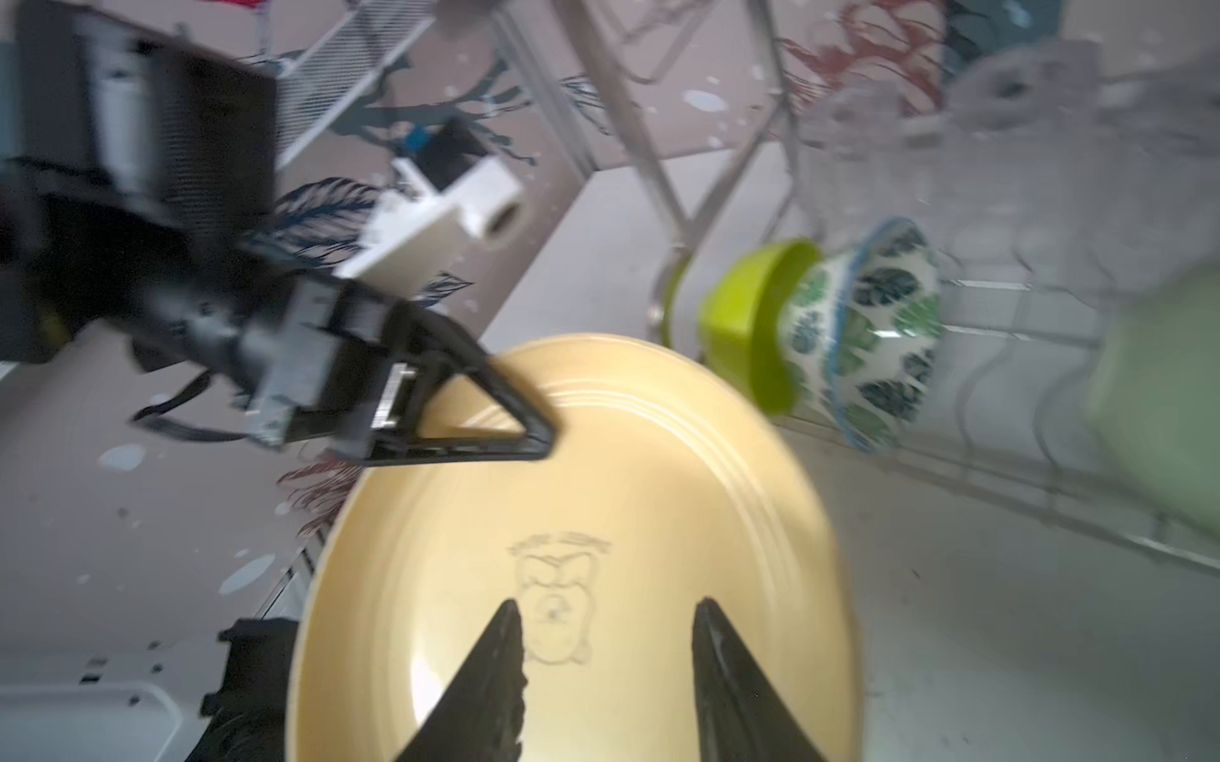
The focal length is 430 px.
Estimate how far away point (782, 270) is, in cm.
25.8
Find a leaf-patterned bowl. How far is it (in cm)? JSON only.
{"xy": [858, 334], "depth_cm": 29.9}
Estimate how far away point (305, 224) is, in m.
0.566
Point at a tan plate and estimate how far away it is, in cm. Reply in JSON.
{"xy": [667, 509], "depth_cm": 17.2}
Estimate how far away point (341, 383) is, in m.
0.164
